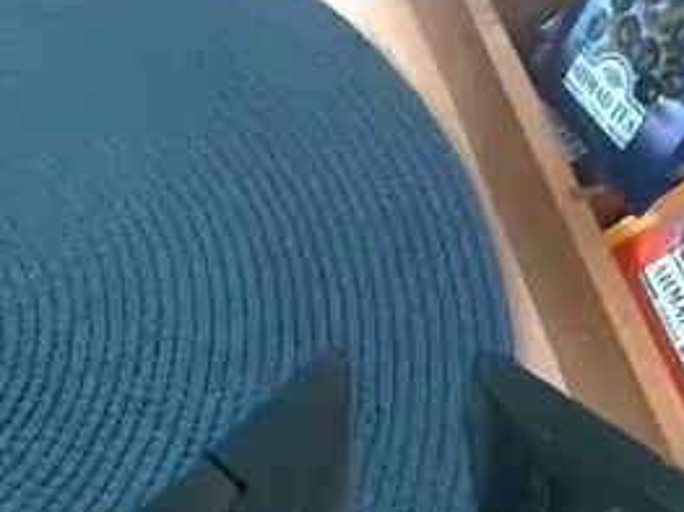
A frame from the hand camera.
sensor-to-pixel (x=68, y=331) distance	25.5 centimetres.
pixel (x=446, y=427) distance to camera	24.0 centimetres.
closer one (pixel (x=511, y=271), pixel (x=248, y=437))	Pixel (x=248, y=437).
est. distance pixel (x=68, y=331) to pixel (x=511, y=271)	13.7 centimetres.
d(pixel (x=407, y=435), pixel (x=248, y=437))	16.4 centimetres.
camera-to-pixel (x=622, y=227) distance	22.8 centimetres.
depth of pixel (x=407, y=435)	23.9 centimetres.
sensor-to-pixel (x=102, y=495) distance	23.1 centimetres.
